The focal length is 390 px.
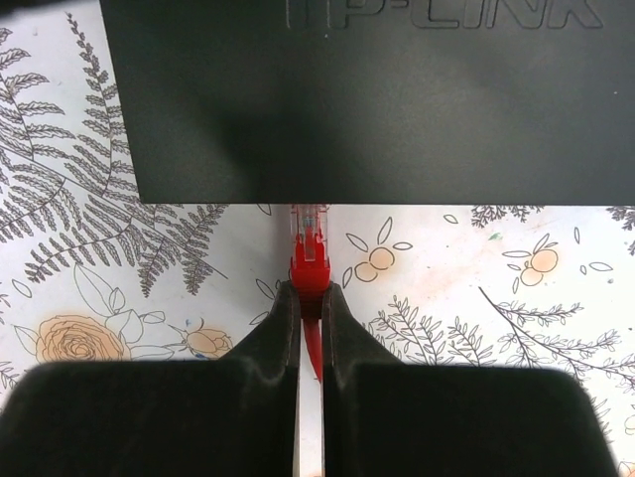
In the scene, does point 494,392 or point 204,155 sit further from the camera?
point 204,155

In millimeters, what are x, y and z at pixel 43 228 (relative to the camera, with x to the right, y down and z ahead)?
(-102, -5, 143)

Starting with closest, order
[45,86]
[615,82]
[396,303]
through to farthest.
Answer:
[615,82], [45,86], [396,303]

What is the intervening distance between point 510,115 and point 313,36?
53 mm

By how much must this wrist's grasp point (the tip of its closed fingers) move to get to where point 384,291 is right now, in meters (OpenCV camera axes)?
(0.027, 0.000, 0.003)

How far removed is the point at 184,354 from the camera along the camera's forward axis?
0.550 ft

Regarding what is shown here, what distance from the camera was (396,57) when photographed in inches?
3.70

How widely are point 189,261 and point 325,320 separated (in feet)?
0.222

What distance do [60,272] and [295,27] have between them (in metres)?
0.129

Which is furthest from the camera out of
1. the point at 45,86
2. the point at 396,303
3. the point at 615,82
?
the point at 396,303

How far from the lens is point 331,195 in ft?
0.358

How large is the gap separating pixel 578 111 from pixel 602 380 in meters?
0.132

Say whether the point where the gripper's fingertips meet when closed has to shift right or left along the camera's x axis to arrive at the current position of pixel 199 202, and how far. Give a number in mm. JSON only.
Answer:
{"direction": "left", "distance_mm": 33}

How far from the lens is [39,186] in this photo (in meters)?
0.136

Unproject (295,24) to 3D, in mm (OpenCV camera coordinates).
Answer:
(-5, -52, 92)

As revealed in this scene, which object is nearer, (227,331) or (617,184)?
(617,184)

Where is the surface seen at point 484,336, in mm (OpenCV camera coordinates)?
(69, 39, 160)

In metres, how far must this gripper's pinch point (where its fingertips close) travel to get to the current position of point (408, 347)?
0.049

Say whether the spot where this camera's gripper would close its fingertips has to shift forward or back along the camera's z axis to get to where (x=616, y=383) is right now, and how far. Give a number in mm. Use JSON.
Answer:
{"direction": "forward", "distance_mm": 21}

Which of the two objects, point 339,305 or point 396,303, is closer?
point 339,305

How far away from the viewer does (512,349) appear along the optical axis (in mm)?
163

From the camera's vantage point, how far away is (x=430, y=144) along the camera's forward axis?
0.102 metres

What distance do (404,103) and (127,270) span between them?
118mm

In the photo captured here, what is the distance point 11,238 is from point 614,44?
19.8 centimetres

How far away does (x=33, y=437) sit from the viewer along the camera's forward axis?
0.031 metres

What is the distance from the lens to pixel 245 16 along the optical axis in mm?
92

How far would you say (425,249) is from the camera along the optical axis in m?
0.144
